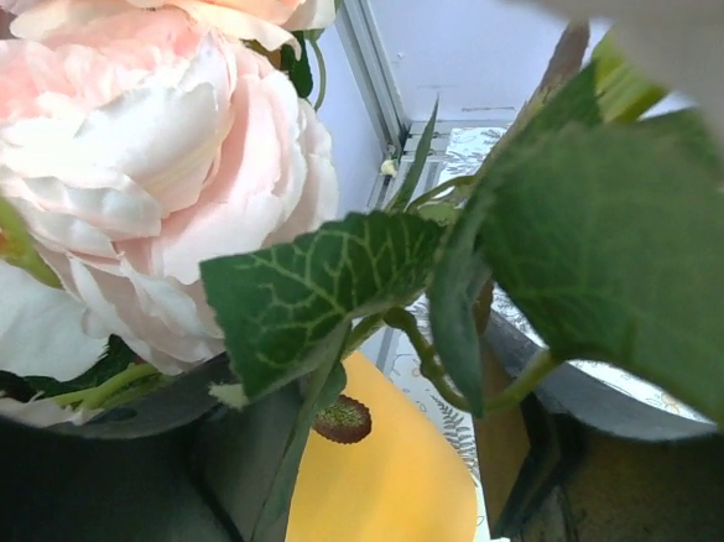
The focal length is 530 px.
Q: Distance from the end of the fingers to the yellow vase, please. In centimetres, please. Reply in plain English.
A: Close to 13.1 cm.
